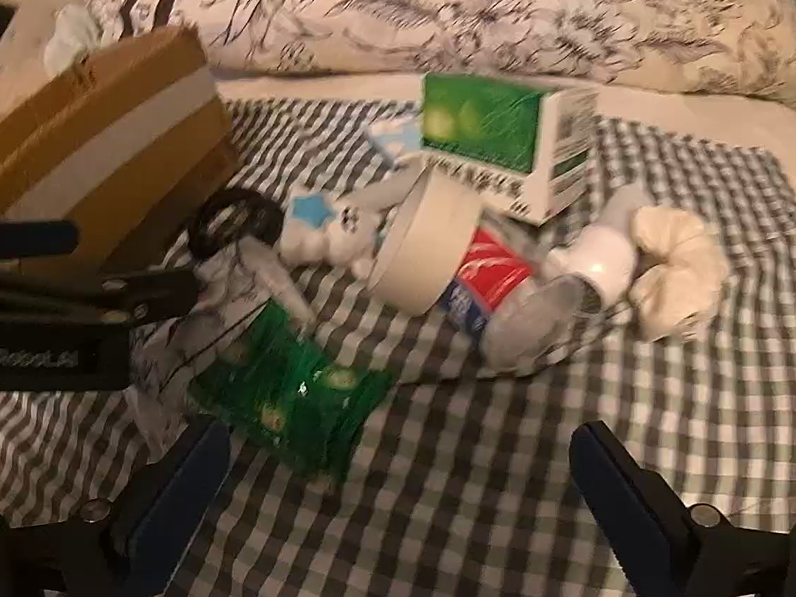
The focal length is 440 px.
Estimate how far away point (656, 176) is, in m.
0.299
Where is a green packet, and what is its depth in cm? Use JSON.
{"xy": [301, 405], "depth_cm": 21.7}
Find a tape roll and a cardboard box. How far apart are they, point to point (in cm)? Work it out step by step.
Tape roll: pixel (423, 248), depth ≈ 21.1 cm
Cardboard box: pixel (517, 142), depth ≈ 23.0 cm
Difference across the image ≈ 8.4 cm
Depth difference = 23.0 − 21.1 = 1.9 cm
Straight-line distance = √(difference across the image² + depth difference²) = √(8.4² + 1.9²) = 8.6 cm
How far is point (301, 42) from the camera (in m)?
0.471
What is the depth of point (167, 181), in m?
0.305
